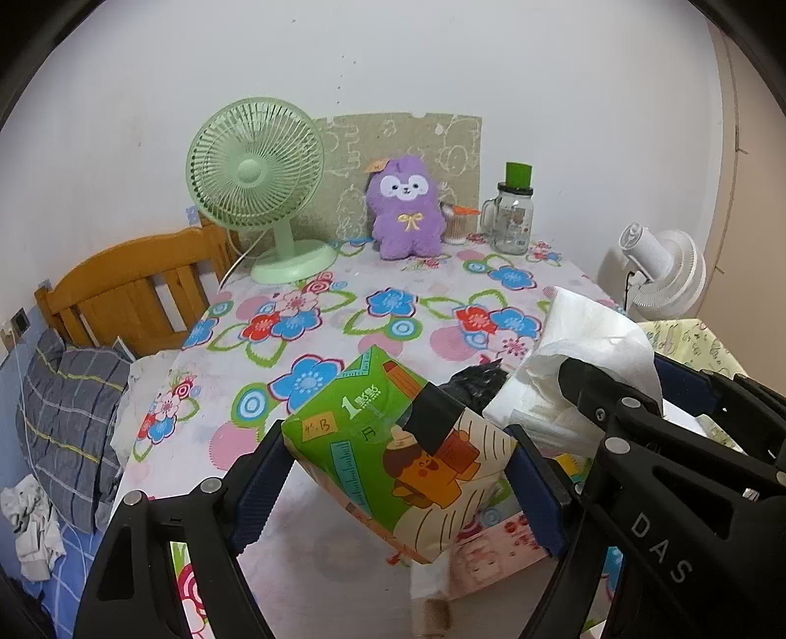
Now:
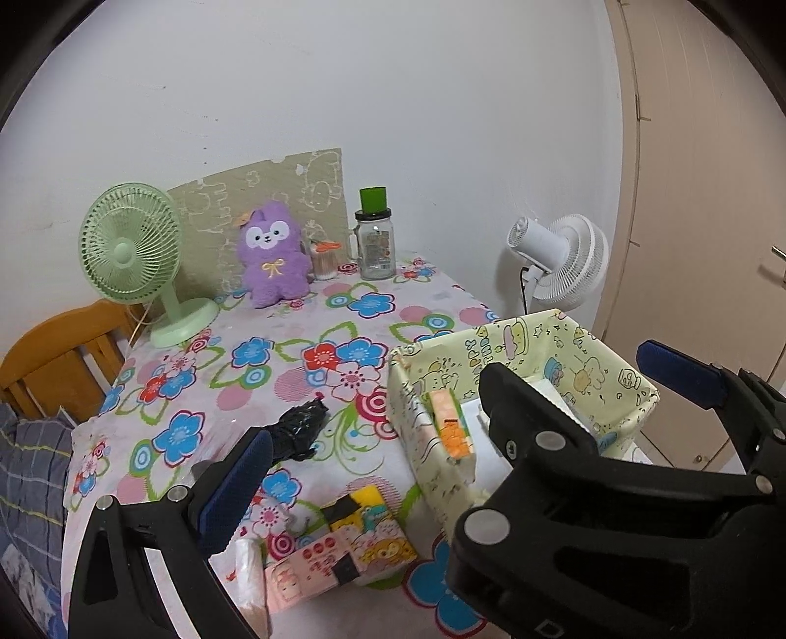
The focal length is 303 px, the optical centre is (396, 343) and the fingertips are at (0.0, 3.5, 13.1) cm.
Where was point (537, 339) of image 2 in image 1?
[683, 343]
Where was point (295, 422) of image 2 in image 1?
[478, 383]
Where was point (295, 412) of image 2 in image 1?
[477, 372]
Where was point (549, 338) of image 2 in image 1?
[688, 344]
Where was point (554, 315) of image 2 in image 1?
[697, 324]
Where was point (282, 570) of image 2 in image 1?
[474, 548]
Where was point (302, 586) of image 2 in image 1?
[503, 564]
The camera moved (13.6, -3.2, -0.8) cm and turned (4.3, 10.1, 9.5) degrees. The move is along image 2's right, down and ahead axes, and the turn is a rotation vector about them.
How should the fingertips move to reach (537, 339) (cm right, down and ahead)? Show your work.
Match in image 1: (683, 343)
Lens distortion: too large to triangulate
Depth by eye ≈ 29.9 cm
Right of the camera ≈ 15.1 cm
Down from the camera ≈ -0.4 cm
From the fingertips = (right, down, depth) - fingertips = (15.1, -0.4, 29.9) - (0.0, 3.5, 13.1) = (15.1, -3.9, 16.8) cm
Between the fingers? no
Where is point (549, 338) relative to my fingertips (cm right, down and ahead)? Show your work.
Match in image 1: (688, 344)
Lens distortion: too large to triangulate
Depth by eye ≈ 30.6 cm
Right of the camera ≈ 17.0 cm
Down from the camera ≈ -0.5 cm
From the fingertips = (right, down, depth) - fingertips = (17.0, -0.5, 30.6) - (0.0, 3.5, 13.1) = (17.0, -4.0, 17.5) cm
Between the fingers? no
